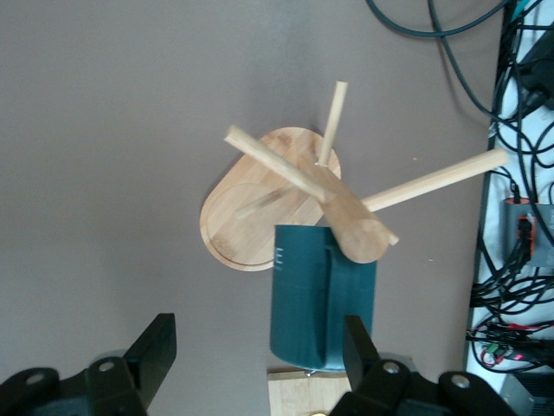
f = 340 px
(1) Judging by the photo, is the rack at (252, 217) left of the gripper fingertips or right of them?
Solution: left
(2) which side of the image does the cup at (320, 295) need to move toward to line up with the gripper?
Solution: left
(3) quick depth q: does the rack at (252, 217) need to go farther from the cam or closer to the cam to get to the cup at (320, 295)?
Solution: closer
(4) Looking from the cup at (320, 295) in the image, is the rack at (252, 217) up or down?
Solution: up
